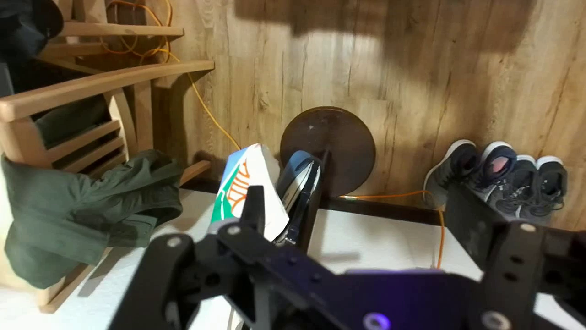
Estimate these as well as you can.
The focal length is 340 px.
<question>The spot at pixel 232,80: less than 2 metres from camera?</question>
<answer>yep</answer>
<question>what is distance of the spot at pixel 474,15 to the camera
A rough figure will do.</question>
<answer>The estimated depth of the spot at pixel 474,15 from the camera is 1.2 metres.</answer>
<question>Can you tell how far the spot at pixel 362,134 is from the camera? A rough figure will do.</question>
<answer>The depth of the spot at pixel 362,134 is 1.4 metres.</answer>
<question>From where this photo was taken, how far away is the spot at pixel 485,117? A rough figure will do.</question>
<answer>Looking through the camera, the spot at pixel 485,117 is about 1.3 metres away.</answer>
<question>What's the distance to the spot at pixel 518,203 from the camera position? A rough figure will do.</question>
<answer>From the lens, the spot at pixel 518,203 is about 1.3 metres away.</answer>
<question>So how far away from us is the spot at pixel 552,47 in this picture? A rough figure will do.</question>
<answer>The distance from the camera to the spot at pixel 552,47 is 1.2 metres.</answer>
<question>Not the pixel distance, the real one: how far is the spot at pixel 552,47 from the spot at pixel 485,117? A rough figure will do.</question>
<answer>Going straight from the spot at pixel 552,47 to the spot at pixel 485,117 covers 0.3 metres.</answer>
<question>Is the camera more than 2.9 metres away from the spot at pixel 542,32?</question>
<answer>nope</answer>
